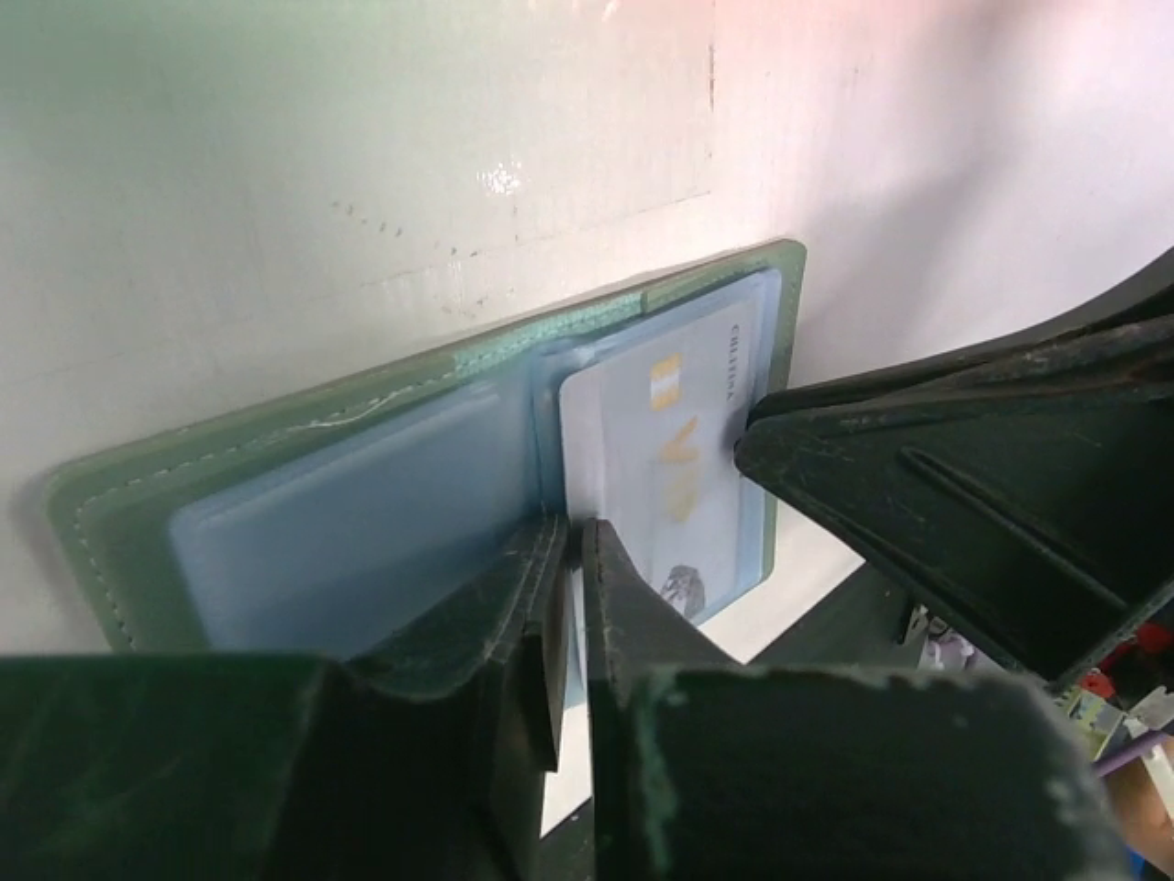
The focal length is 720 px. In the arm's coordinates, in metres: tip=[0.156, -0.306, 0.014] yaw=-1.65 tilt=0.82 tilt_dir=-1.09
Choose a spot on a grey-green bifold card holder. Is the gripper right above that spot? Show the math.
Grey-green bifold card holder: pixel (120, 503)
Spot straight below the gripper: (566, 521)
Gap right in the picture ≈ -0.074 m
Gap up in the picture ≈ 0.035 m
Picture right, in the arm's axes = (cos(yaw), sin(yaw)) = (cos(-1.65), sin(-1.65)) = (-0.079, -0.997)
Picture up, in the arm's axes = (-sin(yaw), cos(yaw)) = (0.997, -0.079)
Move = gap right × picture right + gap up × picture up = -0.074 × (-0.079, -0.997) + 0.035 × (0.997, -0.079) = (0.041, 0.071) m
Goal = tip + move = (0.156, -0.306) + (0.041, 0.071) = (0.197, -0.235) m
Distance to move = √(0.041² + 0.071²) = 0.082 m
Lined up (within 0.02 m)? 0.082 ≥ 0.02, so no
